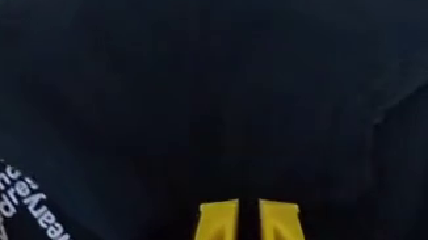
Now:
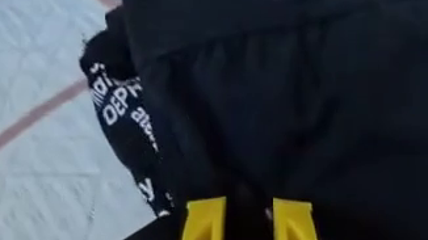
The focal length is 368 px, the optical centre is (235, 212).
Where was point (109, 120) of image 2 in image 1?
out of view
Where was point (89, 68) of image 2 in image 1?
out of view
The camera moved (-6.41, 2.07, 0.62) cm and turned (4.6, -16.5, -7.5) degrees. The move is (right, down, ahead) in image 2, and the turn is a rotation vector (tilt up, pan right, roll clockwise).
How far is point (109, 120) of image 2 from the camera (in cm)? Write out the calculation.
Same point in image 1: out of view, so can't triangulate
Depth by eye ≈ 18.7 cm
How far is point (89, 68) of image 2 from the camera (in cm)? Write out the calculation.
Same point in image 1: out of view, so can't triangulate
Depth by eye ≈ 18.6 cm
